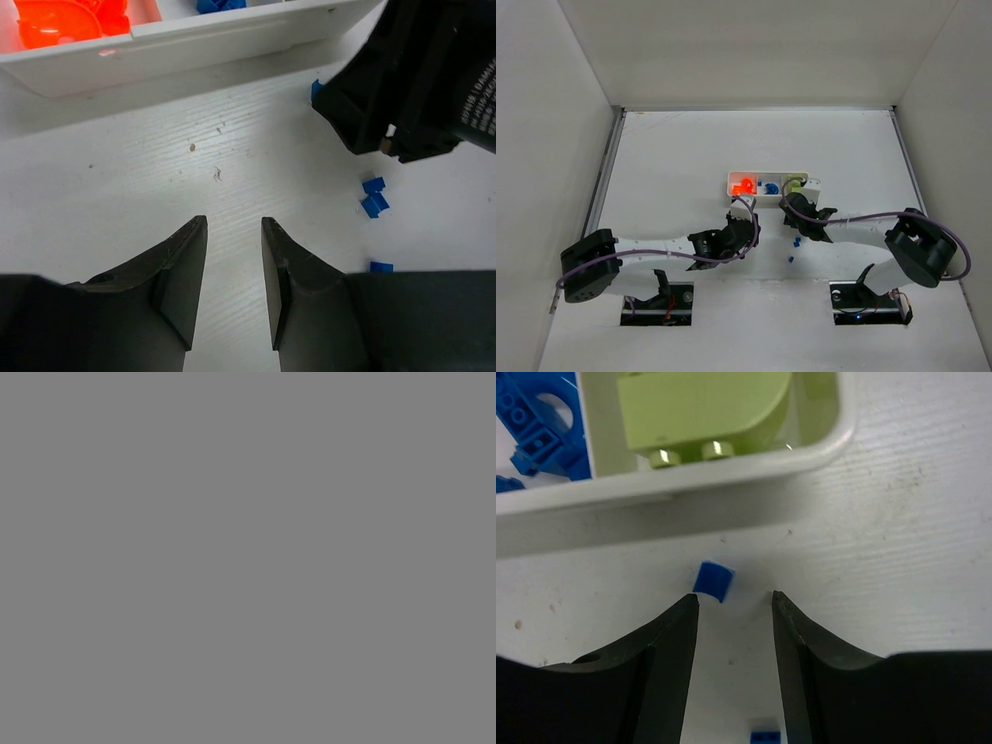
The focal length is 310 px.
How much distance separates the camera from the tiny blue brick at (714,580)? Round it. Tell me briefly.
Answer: Roughly 15 cm from the viewpoint.
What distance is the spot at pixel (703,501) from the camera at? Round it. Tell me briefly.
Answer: I'd say 15 cm.
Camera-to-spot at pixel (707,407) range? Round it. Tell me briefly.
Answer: 8 cm.
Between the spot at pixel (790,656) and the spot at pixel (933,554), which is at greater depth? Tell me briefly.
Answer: I think the spot at pixel (933,554).
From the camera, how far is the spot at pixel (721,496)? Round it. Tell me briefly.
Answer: About 15 cm.
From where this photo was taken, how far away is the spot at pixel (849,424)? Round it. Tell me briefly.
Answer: Around 8 cm.
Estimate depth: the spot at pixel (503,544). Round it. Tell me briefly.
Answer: It's about 17 cm away.
